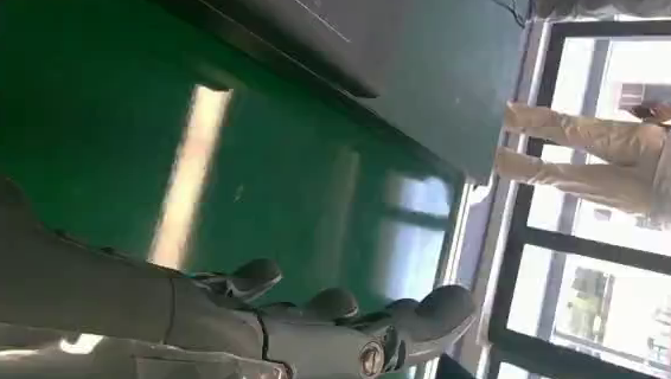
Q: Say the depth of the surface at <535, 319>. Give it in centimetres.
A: About 289.0 cm.
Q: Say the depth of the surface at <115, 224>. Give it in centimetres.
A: About 34.4 cm.
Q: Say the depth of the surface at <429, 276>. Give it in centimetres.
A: About 71.4 cm.
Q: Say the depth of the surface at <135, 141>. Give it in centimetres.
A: About 34.6 cm.
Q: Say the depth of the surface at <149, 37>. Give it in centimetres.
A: About 34.2 cm.
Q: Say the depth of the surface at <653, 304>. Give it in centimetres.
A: About 259.2 cm.
